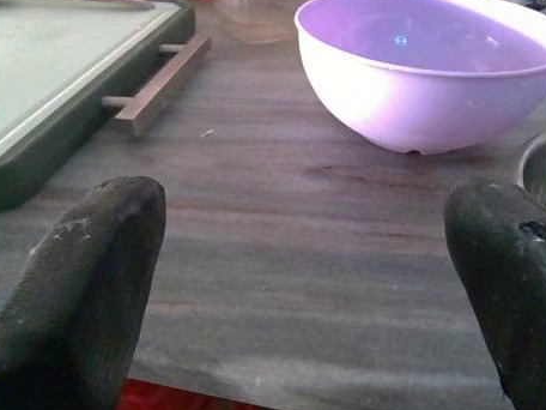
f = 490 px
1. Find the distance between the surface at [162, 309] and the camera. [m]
I'd say 0.177 metres.
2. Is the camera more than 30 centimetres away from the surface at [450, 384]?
nope
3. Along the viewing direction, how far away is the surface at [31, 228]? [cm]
That's 21.0 centimetres.
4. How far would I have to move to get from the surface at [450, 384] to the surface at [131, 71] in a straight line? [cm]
I get 25.6 centimetres.
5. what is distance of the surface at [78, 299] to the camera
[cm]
Around 6.1 centimetres.
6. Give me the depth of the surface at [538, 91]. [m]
Roughly 0.206 metres from the viewpoint.
